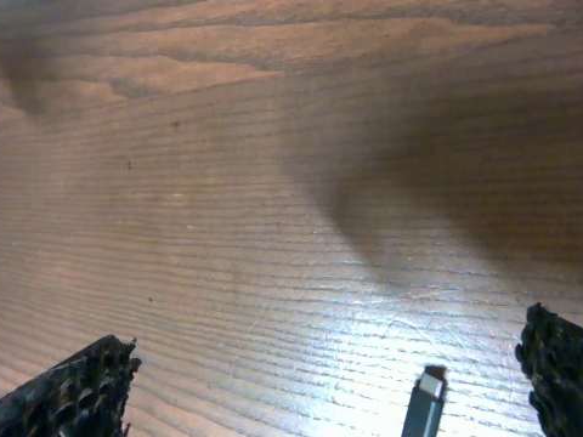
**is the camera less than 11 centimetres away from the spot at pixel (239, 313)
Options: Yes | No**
No

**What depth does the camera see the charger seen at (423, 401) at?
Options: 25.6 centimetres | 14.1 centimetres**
14.1 centimetres

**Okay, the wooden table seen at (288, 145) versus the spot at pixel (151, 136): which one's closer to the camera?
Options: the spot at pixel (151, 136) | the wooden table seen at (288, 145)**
the wooden table seen at (288, 145)

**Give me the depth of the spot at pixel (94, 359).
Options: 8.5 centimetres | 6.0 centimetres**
8.5 centimetres

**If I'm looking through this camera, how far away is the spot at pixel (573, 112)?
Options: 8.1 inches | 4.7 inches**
4.7 inches

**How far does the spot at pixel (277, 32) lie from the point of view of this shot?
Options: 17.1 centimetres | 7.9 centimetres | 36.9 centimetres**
17.1 centimetres

